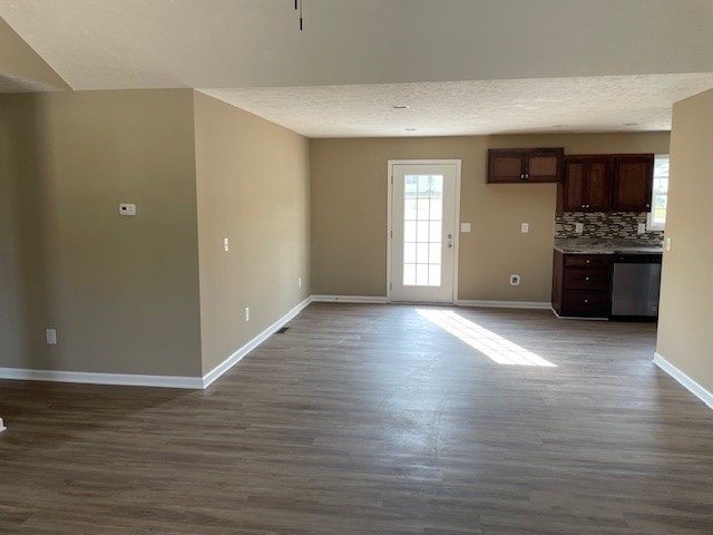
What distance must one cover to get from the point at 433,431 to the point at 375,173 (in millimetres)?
4465

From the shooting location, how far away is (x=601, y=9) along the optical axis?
9.20 ft

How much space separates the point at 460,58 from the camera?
126 inches

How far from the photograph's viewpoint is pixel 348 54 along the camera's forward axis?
10.6ft

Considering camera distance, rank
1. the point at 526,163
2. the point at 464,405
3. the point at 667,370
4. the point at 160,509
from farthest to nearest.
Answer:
the point at 526,163 > the point at 667,370 > the point at 464,405 > the point at 160,509

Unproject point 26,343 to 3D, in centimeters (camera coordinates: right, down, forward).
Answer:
(-272, 63, 407)

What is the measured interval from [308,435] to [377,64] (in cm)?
246

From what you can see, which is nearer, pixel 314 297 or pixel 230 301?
pixel 230 301

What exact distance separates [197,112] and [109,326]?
5.97 ft

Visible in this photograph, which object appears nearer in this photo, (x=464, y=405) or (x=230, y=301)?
(x=464, y=405)

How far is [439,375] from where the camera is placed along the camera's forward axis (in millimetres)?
4188

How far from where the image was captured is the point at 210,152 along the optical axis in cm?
388

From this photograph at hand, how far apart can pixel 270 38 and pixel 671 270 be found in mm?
3746

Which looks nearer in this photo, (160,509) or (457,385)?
(160,509)

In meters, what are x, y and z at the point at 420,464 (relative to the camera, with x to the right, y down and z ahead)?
(0.36, 1.10, 2.77)

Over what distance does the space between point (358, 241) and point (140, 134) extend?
383 cm

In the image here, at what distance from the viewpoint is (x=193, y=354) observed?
3875 millimetres

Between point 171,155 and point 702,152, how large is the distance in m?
4.02

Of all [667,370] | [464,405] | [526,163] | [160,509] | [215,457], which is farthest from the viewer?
[526,163]

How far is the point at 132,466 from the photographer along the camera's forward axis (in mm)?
2760

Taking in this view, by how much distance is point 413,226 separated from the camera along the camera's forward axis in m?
6.98

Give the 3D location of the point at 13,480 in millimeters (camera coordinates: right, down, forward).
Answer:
(-1820, 1133, 2625)

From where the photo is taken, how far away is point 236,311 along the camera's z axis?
452 cm
